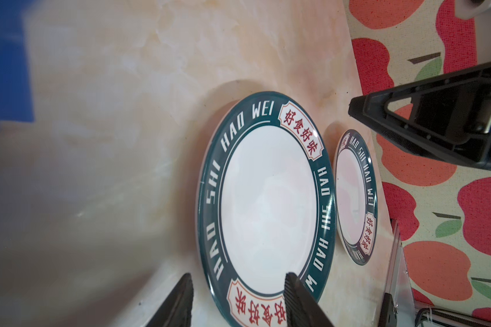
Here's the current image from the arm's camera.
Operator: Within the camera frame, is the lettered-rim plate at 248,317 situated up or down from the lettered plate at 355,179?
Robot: down
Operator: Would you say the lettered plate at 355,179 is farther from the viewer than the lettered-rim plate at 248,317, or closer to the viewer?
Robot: farther
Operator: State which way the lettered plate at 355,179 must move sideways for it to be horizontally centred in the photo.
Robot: left
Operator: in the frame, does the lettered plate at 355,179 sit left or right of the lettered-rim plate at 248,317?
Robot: right
